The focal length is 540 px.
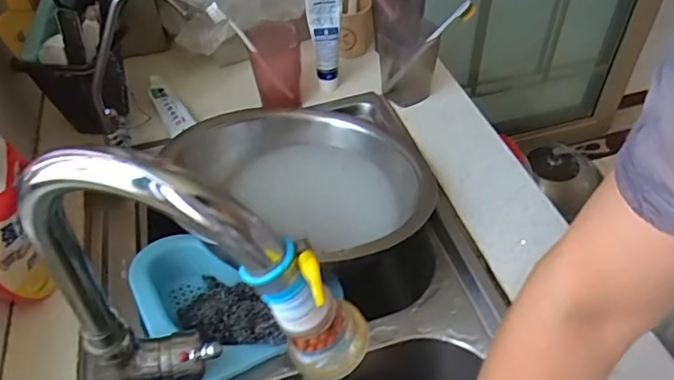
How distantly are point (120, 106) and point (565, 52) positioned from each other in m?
1.40

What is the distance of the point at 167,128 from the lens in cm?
75.8

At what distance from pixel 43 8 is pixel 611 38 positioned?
1.63 m

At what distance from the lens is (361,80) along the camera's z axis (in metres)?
0.81

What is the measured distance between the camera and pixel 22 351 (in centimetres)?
53.5

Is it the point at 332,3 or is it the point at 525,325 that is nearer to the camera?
the point at 525,325

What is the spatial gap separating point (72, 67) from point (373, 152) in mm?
386

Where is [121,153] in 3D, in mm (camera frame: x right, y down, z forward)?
(-100, -17, 250)

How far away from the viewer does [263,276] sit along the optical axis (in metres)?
0.26

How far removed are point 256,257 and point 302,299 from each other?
34mm

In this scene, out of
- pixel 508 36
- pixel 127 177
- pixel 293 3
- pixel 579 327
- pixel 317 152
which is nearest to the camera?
pixel 127 177

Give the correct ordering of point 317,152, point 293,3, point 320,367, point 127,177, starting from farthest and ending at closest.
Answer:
point 293,3
point 317,152
point 320,367
point 127,177

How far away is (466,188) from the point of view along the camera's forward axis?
25.97 inches

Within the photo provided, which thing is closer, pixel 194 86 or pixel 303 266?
pixel 303 266

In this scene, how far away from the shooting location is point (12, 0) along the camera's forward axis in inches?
25.42

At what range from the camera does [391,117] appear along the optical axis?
0.74 meters

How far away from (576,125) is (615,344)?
1715 mm

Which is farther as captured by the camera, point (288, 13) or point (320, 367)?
point (288, 13)

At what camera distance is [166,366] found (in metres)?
0.47

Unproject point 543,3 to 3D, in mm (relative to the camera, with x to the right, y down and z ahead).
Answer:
(612, -552, 1561)

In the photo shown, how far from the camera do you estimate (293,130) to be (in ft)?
2.39

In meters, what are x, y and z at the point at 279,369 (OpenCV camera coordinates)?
(-0.054, 0.169, 0.516)

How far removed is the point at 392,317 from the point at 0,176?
15.16 inches
